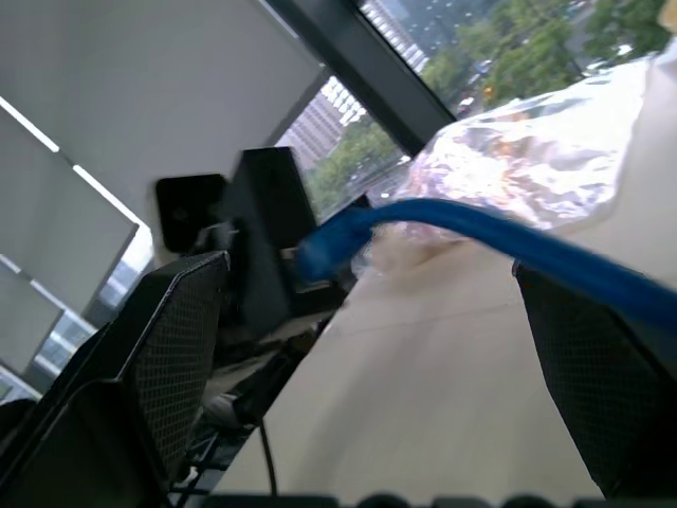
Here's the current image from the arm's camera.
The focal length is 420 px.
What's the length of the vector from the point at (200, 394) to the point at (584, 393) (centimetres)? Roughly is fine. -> 7 cm
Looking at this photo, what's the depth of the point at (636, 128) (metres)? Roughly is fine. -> 0.37 m
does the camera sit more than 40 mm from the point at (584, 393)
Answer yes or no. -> Yes
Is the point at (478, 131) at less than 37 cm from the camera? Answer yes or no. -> No
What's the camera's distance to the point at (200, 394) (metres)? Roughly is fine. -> 0.08 m
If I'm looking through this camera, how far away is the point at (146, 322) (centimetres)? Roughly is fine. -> 6 cm
